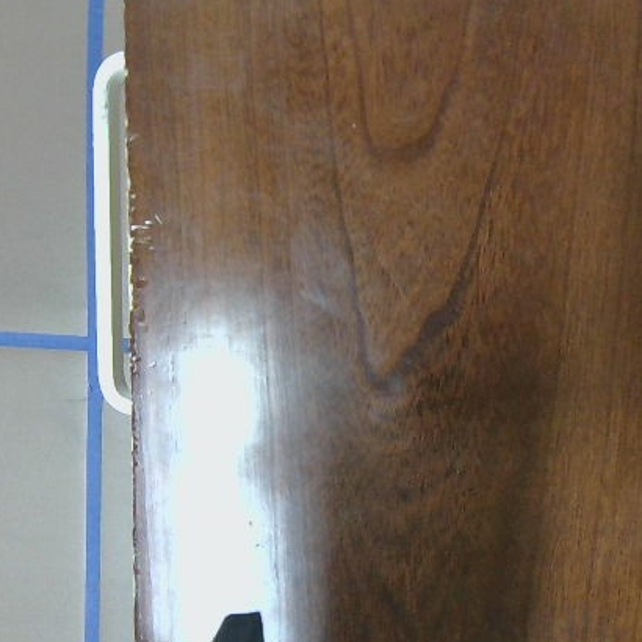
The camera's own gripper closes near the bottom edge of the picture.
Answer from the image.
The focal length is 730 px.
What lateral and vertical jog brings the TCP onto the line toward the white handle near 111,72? 6.7 inches left and 7.1 inches up to line up with the white handle near 111,72.
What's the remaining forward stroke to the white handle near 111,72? It's 8.8 inches.
